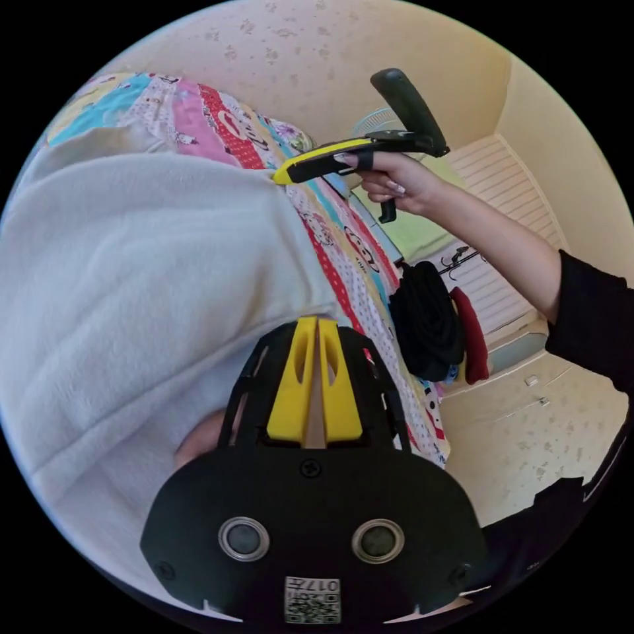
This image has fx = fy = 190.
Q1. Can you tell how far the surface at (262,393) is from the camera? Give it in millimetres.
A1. ~74 mm.

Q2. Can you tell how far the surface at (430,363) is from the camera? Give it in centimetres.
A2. ~47.9 cm.

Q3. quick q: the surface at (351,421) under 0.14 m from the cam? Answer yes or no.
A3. Yes.

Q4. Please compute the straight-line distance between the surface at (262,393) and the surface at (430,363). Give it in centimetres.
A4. ~53.8 cm.

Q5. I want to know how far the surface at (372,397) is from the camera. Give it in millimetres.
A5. ~75 mm.

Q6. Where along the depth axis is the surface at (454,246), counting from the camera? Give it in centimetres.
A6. ~170.6 cm.

